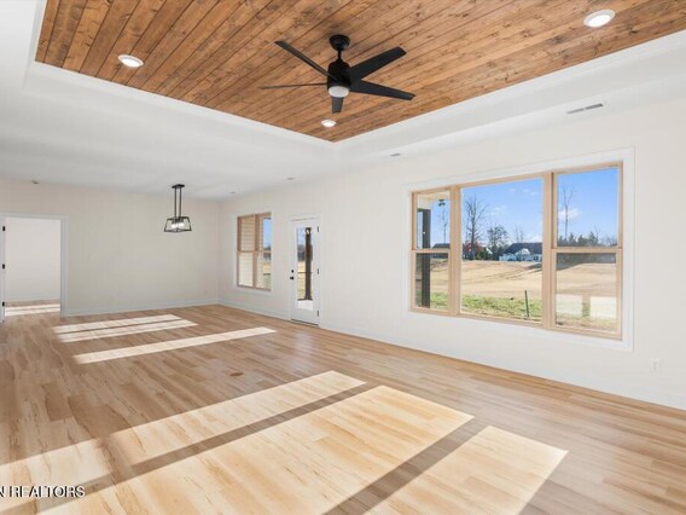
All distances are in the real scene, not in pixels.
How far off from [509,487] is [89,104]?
466 cm

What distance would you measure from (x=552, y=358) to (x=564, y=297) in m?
0.68

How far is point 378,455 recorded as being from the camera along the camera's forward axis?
2641mm

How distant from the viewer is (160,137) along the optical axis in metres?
4.66

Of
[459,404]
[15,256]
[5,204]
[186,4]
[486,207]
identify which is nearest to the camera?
[186,4]

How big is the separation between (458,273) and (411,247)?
84cm

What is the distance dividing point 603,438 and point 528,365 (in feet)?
4.94

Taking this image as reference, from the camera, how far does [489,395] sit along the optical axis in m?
3.65

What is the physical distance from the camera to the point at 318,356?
17.1ft

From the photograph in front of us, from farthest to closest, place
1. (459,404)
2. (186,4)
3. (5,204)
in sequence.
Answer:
1. (5,204)
2. (459,404)
3. (186,4)

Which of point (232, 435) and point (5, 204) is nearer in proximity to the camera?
point (232, 435)

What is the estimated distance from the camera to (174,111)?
424 cm

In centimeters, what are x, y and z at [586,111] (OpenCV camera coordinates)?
(238, -142, 362)

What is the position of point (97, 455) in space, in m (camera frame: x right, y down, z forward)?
(-1.67, 1.35, 2.68)

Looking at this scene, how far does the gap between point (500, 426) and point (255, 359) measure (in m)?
3.14

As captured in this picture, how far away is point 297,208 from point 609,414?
6.01 metres

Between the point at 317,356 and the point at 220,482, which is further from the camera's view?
the point at 317,356

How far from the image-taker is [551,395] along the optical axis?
3627mm

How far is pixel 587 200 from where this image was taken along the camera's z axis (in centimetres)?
402

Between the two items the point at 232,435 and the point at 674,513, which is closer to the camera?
the point at 674,513

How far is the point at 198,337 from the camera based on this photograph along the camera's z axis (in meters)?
6.30

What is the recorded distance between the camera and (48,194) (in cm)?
817

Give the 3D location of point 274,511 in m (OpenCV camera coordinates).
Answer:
(-0.36, 1.37, 2.08)
